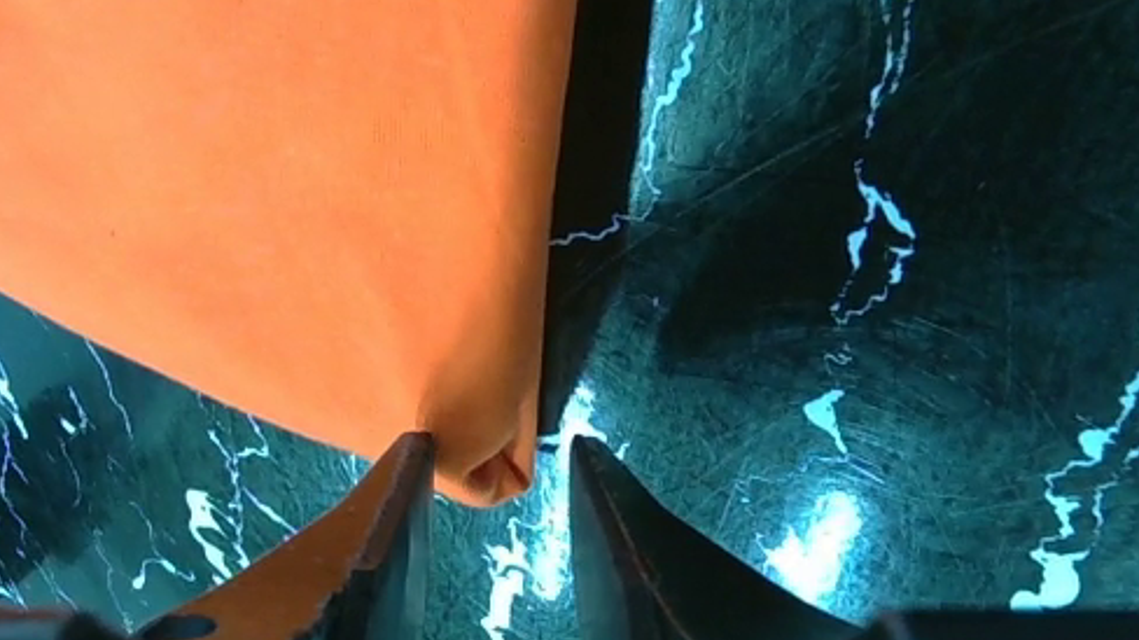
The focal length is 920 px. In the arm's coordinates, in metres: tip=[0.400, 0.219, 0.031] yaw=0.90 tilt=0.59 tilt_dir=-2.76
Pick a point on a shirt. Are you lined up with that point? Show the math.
Shirt: at (220, 64)
Where the gripper would land: (506, 439)
Offset right in the image ≈ -0.051 m
Offset up in the image ≈ 0.056 m
Image right, in the arm's axes = (cos(yaw), sin(yaw)) = (cos(0.90), sin(0.90)) = (0.622, 0.783)
Image up, in the arm's axes = (-sin(yaw), cos(yaw)) = (-0.783, 0.622)
Move = offset right × image right + offset up × image up = -0.051 × (0.622, 0.783) + 0.056 × (-0.783, 0.622) = (-0.076, -0.005) m
Target = tip + move = (0.400, 0.219) + (-0.076, -0.005) = (0.324, 0.214) m
Length of the move = √((-0.076)² + (-0.005)²) = 0.076 m
Lined up (within 0.02 m)? 0.076 ≥ 0.02, so no
